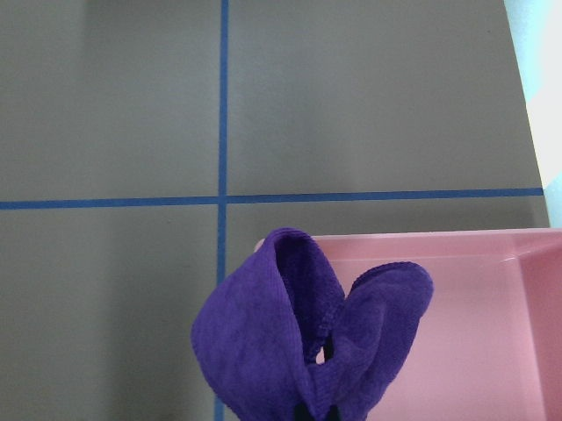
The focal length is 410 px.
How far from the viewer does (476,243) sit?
0.422m

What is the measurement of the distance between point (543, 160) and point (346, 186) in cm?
26.0

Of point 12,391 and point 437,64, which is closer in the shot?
point 12,391

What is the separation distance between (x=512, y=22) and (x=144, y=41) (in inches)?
20.25

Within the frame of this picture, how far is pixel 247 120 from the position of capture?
1.705ft

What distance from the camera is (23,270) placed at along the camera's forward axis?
46.1 cm

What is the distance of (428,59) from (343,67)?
0.385 feet

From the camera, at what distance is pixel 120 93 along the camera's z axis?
1.715ft

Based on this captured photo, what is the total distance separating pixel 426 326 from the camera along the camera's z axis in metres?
0.461

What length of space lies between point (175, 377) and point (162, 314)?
2.71 inches

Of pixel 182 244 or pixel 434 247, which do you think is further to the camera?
pixel 182 244

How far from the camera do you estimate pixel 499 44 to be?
1.850 ft

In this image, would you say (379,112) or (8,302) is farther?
(379,112)

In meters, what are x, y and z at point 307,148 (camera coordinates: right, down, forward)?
(0.032, -0.077, 0.513)

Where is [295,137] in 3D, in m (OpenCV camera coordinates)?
(0.017, -0.092, 0.516)

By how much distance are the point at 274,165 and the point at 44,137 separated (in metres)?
0.288

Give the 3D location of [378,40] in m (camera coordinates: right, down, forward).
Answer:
(0.133, -0.232, 0.558)

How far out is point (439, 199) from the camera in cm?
50.3

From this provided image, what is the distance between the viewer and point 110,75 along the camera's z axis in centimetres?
52.9

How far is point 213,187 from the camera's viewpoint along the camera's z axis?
49.5cm

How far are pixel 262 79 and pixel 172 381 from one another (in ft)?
1.252
